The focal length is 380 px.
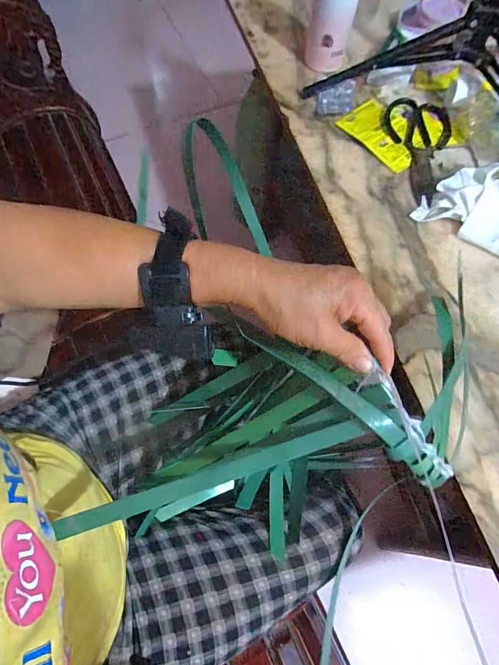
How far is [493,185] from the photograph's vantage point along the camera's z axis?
1.838ft

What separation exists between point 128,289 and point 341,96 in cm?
58.1

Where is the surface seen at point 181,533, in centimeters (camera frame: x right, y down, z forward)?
(-8.0, 23.5, 40.2)

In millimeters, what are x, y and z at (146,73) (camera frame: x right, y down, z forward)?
(-365, -867, 1451)

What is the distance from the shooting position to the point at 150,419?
1.488 ft

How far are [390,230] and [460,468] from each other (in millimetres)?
332

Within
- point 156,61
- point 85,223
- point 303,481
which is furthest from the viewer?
point 156,61

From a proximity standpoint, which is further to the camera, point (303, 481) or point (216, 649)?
point (303, 481)

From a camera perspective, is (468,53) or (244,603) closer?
(244,603)

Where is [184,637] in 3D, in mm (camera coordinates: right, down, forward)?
(-66, 307, 333)

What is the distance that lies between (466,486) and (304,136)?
55.2 cm

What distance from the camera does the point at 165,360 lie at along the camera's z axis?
1.589ft

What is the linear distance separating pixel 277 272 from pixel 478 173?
0.440 metres

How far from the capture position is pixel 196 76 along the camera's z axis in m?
1.474

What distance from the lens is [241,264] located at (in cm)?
28.6

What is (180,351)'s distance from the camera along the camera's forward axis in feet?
1.624

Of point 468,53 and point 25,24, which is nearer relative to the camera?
point 468,53

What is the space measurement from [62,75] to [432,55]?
2.287ft

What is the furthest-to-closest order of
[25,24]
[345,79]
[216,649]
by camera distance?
[25,24] > [345,79] > [216,649]

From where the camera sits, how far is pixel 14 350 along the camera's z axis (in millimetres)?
554

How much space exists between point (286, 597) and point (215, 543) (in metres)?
0.094

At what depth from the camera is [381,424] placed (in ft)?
1.019

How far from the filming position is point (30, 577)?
0.217 m
